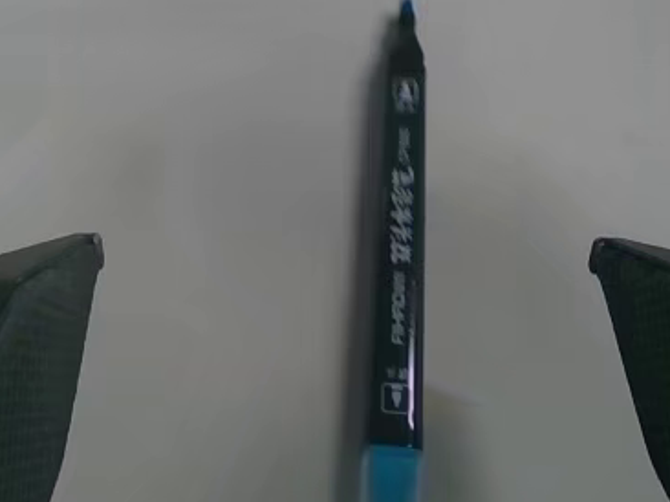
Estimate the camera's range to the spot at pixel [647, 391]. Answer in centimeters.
The camera is 9 centimeters from the spot at pixel [647, 391].

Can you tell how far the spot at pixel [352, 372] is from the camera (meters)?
Close to 0.14 meters.

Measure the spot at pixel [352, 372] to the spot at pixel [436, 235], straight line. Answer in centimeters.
My estimate is 3 centimeters.

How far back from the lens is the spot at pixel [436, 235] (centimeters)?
About 15 centimeters from the camera.

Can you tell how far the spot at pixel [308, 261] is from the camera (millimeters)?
The camera is 149 millimeters from the spot at pixel [308, 261].

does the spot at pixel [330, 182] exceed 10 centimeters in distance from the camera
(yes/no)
yes

